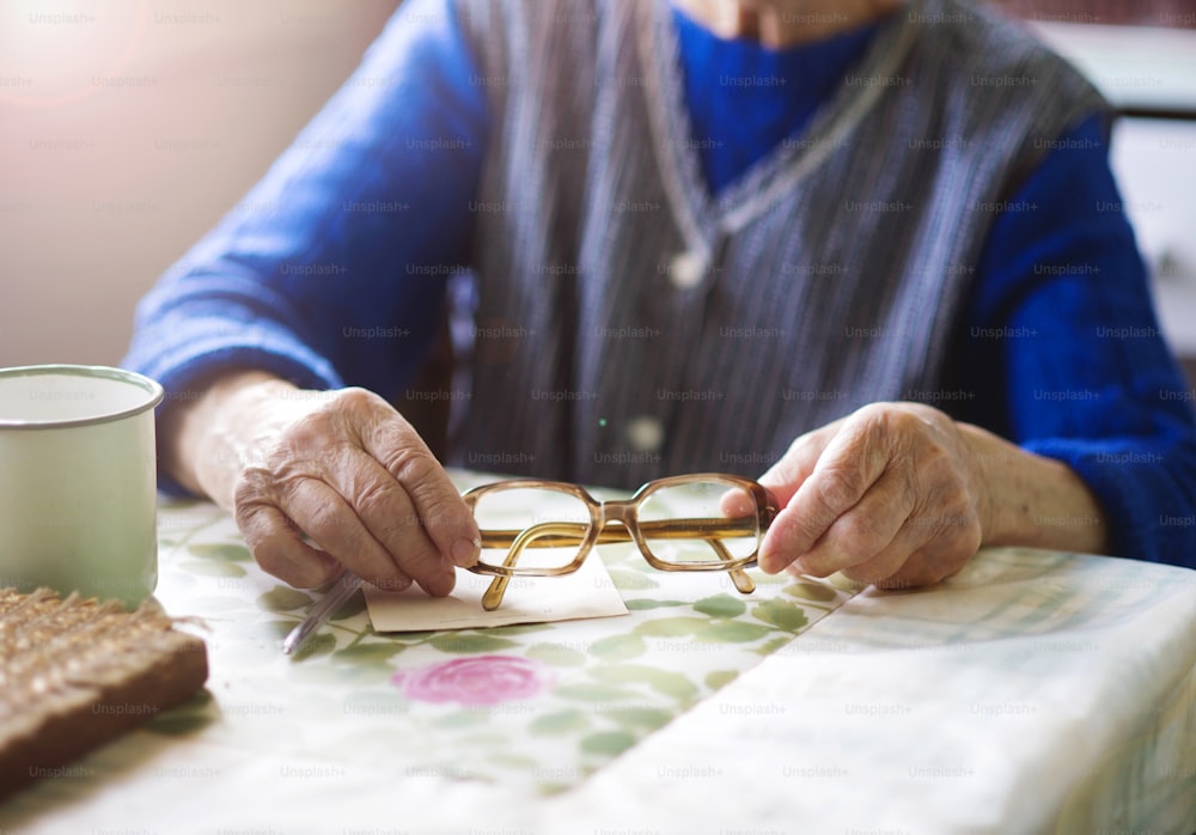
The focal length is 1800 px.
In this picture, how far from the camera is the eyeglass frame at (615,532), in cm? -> 83.4 centimetres
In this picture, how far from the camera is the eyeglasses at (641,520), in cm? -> 84.0 centimetres
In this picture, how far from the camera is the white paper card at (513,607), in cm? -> 78.9 centimetres
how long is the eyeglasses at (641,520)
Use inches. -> 5.4 inches
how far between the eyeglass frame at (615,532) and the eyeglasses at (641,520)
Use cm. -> 1.4 centimetres
